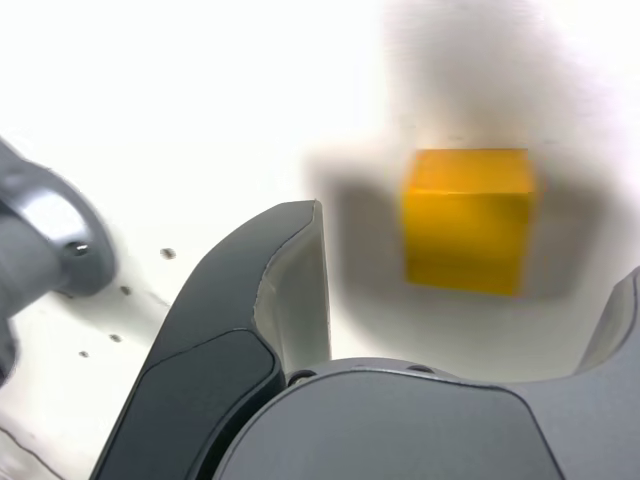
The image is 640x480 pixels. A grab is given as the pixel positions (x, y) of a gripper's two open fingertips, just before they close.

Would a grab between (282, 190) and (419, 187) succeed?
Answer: No

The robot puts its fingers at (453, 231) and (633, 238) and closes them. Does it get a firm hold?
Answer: No

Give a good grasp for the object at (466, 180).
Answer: [[386, 200], [554, 209]]

